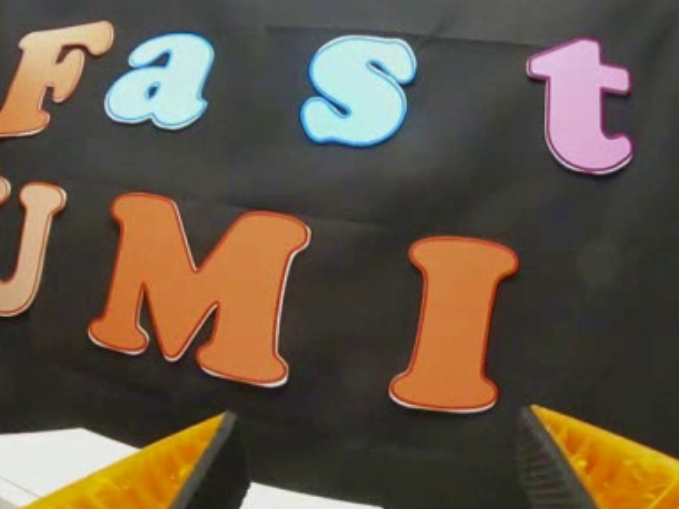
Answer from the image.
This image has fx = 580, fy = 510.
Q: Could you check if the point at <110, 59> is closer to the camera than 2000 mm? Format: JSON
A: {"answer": true}
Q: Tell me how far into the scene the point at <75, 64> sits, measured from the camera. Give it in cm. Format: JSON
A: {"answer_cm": 106.9}
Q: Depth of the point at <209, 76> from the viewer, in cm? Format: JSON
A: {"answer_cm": 100.4}
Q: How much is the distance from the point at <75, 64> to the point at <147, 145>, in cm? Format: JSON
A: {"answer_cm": 33.0}
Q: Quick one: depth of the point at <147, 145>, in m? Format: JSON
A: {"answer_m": 0.988}
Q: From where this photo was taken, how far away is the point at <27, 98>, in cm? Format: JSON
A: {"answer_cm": 106.8}
